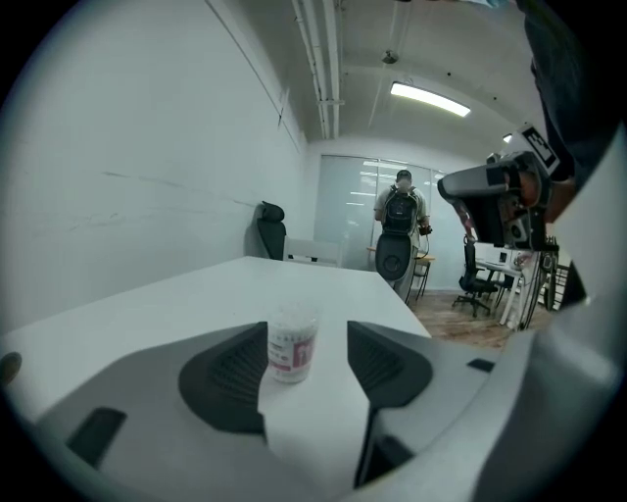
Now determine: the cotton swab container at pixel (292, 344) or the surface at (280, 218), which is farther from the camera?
surface at (280, 218)
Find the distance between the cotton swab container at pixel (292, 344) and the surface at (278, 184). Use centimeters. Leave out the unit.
170.3
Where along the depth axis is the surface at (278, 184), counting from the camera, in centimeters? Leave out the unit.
155.6
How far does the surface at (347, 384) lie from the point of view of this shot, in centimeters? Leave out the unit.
12.5
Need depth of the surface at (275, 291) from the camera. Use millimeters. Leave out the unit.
345
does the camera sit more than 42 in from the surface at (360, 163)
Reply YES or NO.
YES
